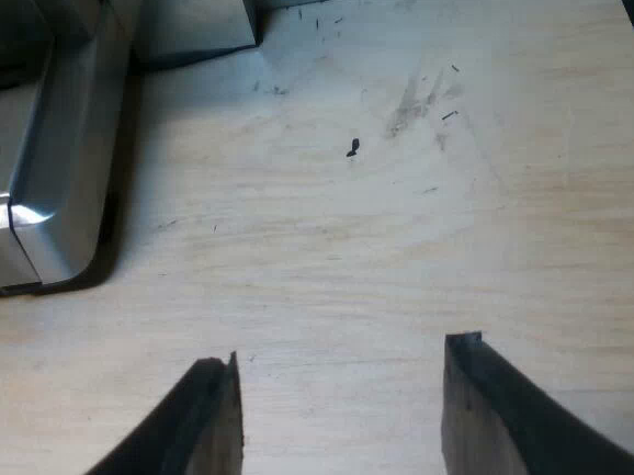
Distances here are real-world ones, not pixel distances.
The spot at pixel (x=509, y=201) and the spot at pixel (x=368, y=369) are 11.0 cm apart.
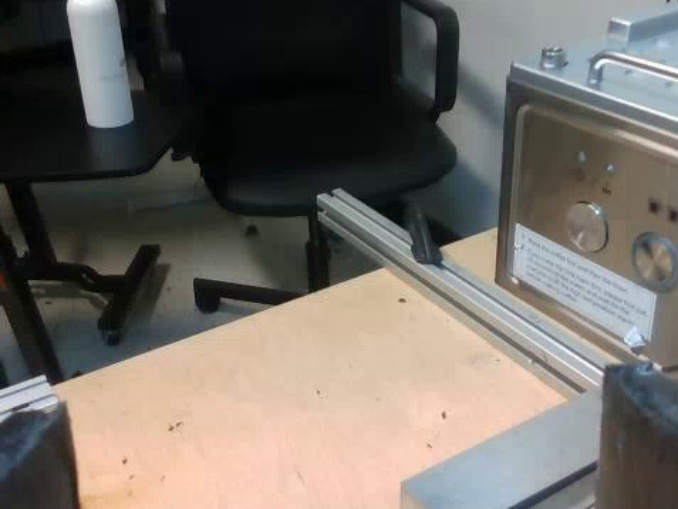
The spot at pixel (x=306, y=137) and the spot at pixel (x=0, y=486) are 161.4 cm apart.
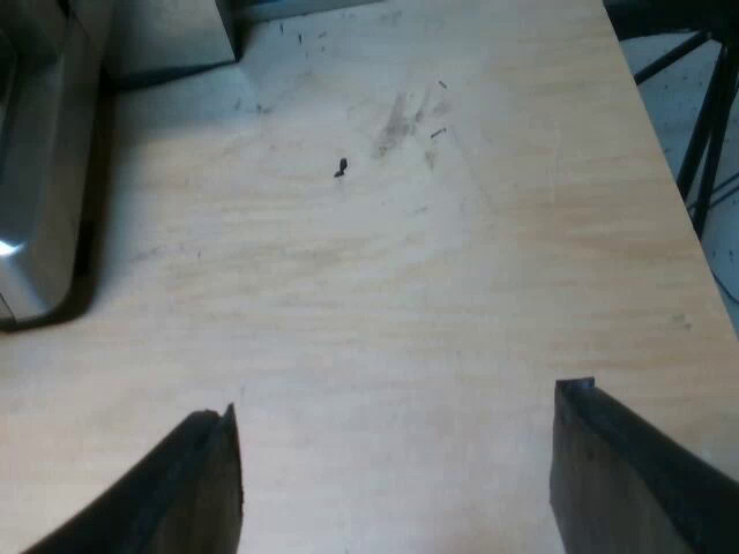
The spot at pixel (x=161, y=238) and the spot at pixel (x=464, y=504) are 20.5 cm apart.
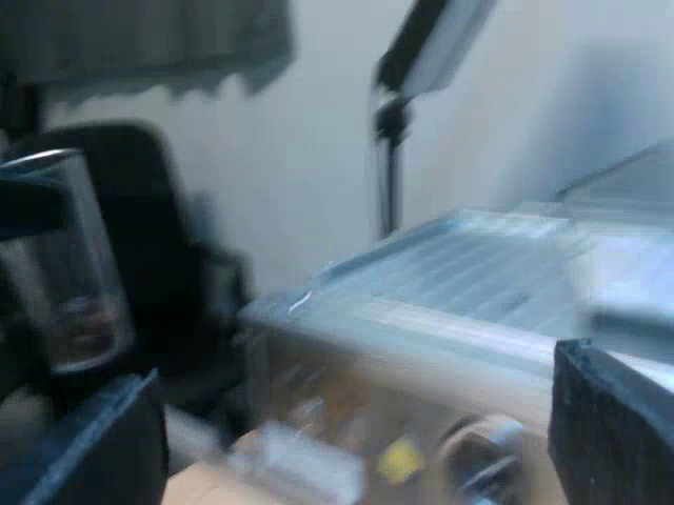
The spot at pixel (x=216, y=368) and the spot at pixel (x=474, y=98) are 87.6 cm apart.
